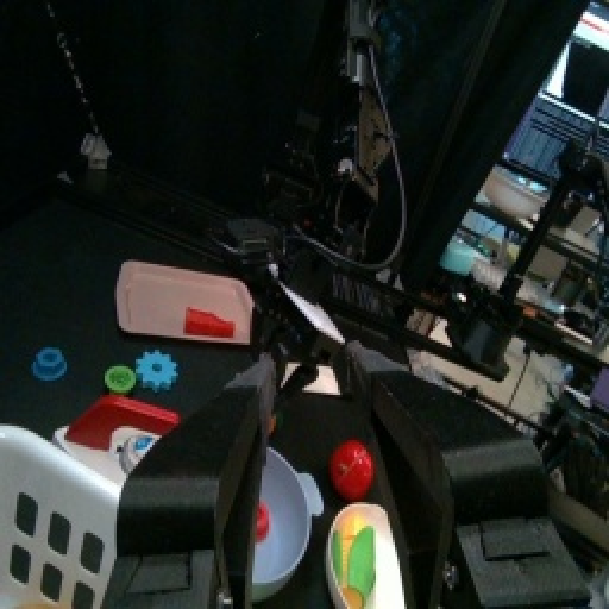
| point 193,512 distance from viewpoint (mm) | 70 |
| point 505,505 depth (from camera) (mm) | 71 |
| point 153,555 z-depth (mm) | 70 |
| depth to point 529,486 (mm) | 71 |
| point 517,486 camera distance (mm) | 71 |
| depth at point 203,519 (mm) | 70 |
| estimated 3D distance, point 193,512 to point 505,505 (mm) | 60 |
